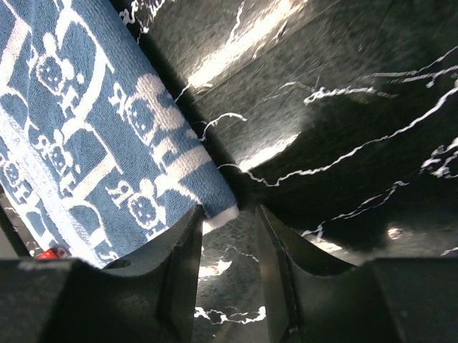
[INFO] the towel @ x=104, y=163 L/R of the fingertips: Left
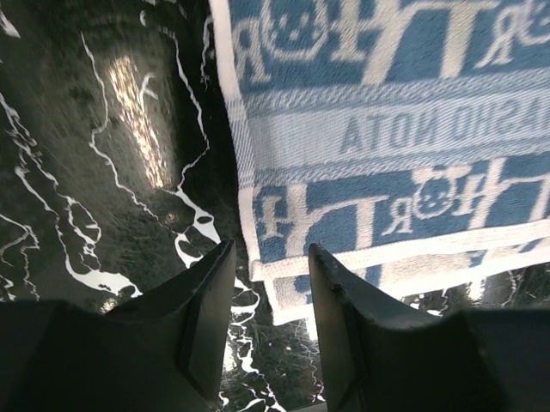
[INFO] the towel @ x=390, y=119 L/R of the fingertips: Right
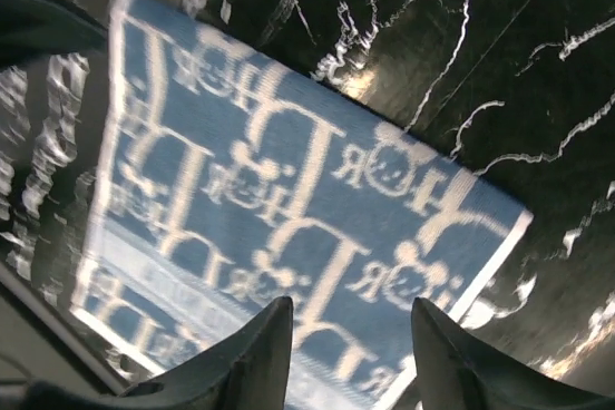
[INFO] the towel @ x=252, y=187 L/R of the fingertips: Left
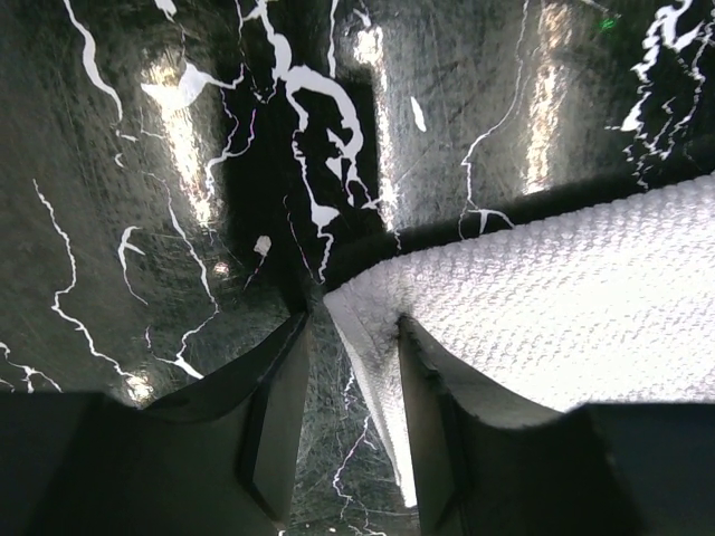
[INFO] the white towel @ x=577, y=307 L/R of the fingertips: Right
